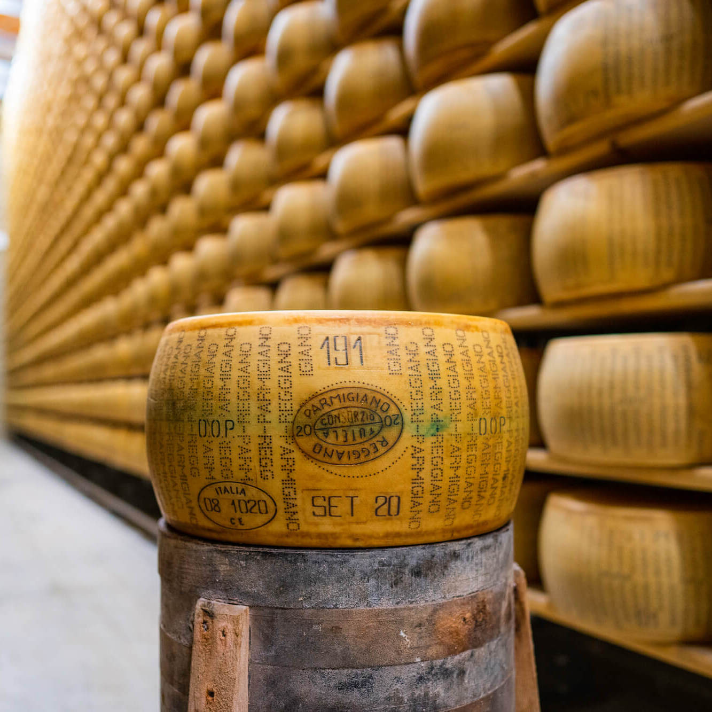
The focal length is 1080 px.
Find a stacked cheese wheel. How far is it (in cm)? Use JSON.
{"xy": [337, 428], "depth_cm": 116.8}
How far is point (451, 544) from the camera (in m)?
1.225
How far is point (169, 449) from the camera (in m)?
1.249
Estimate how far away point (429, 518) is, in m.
1.202
